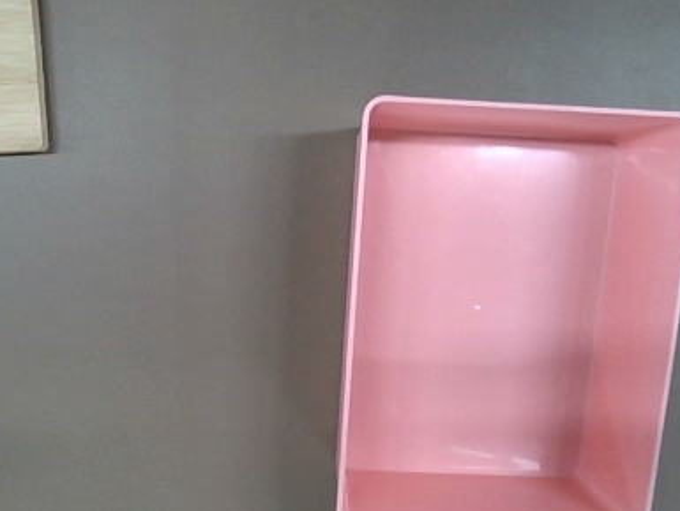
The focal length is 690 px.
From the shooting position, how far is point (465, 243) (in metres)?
0.596

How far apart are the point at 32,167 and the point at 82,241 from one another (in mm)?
73

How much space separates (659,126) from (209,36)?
1.150 feet

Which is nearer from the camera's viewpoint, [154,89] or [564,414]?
[154,89]

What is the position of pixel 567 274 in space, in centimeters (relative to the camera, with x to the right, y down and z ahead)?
(19.4, 1.8, 60.8)

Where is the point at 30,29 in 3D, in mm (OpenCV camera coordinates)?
(-246, -180, 536)

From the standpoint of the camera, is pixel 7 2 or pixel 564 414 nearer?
pixel 7 2

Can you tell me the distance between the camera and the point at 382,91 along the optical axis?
57.9 centimetres

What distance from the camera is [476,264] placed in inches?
23.57

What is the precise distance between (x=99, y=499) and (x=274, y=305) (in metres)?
0.238

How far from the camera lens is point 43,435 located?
1.880ft

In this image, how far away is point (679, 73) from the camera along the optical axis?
1.978ft

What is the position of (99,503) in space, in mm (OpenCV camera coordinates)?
(-216, 223, 583)

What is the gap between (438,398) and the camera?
1.986ft

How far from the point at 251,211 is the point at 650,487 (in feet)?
1.243

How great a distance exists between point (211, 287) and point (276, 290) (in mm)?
56

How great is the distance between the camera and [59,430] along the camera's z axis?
57.4 centimetres

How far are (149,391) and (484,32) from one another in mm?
411

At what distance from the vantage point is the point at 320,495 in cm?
60.3

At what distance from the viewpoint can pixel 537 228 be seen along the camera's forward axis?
60.2 cm

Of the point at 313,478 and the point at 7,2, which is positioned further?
the point at 313,478
